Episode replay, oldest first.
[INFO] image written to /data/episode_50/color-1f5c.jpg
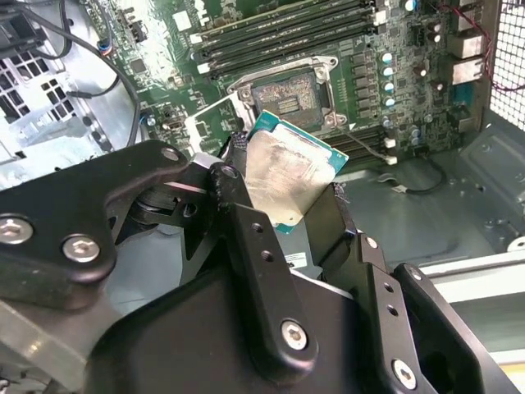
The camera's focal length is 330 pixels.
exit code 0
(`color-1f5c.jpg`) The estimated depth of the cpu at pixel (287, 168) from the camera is 14.4 cm.
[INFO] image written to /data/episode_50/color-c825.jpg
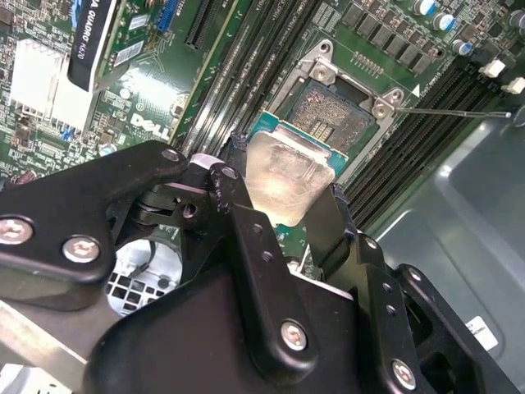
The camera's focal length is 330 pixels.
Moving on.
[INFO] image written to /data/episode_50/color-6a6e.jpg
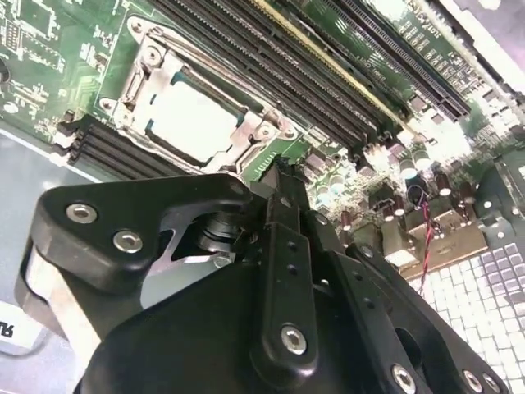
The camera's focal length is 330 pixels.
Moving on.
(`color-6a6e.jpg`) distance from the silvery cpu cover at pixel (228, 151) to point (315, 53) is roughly 7.5 cm
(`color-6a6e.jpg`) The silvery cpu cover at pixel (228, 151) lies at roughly 19.5 cm from the camera.
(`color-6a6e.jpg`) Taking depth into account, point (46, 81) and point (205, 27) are 10.6 cm apart.
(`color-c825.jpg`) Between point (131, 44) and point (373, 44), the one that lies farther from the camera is point (373, 44).
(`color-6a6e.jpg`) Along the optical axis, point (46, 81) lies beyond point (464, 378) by 11.3 cm.
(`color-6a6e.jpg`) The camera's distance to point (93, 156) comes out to 22.2 cm.
